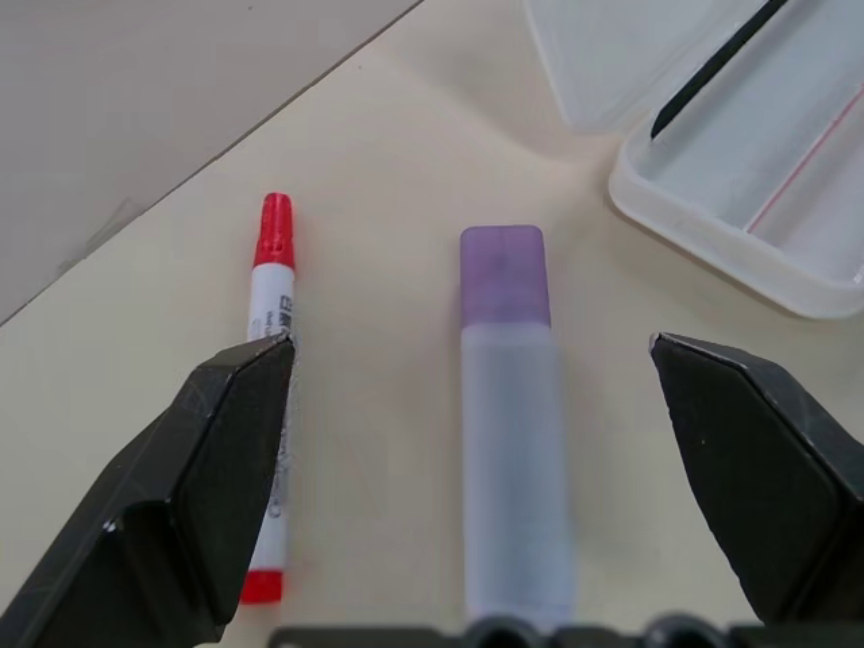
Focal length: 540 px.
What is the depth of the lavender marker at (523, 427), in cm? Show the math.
Real span ≈ 2.7 cm
Endpoints: (462, 429), (563, 426)
Apparent span = √((563 − 462)² + (429 − 426)²) = 101 px
Depth = focal length × real span / apparent span = 540 × 2.7 / 101 = 14.4 cm
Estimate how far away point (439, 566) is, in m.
0.138
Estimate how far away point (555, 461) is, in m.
0.139
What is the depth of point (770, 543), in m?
0.070
